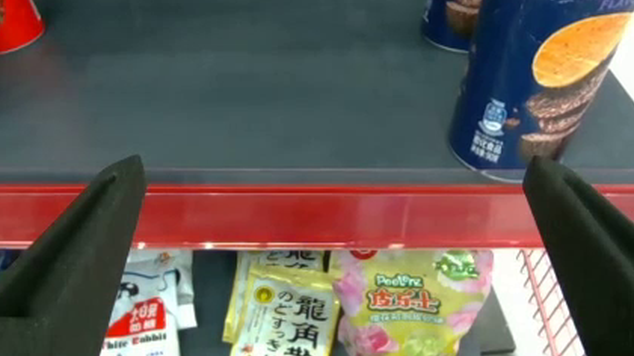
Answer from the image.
<question>Tell me the distance between the camera and the spot at pixel [196, 269]. Answer in cm. Round it.</question>
<answer>Approximately 74 centimeters.</answer>
<question>Which of the spot at pixel [476, 193] and the spot at pixel [609, 287] is at the front, depth-wise?</question>
<answer>Pretty sure it's the spot at pixel [609, 287].</answer>
<question>I'd like the distance from the camera to the spot at pixel [489, 189]. Answer in cm. Round it.</question>
<answer>About 27 centimeters from the camera.</answer>
<question>What's the depth to the spot at pixel [622, 148]? Answer in cm. Round it.</question>
<answer>Its depth is about 29 centimeters.</answer>
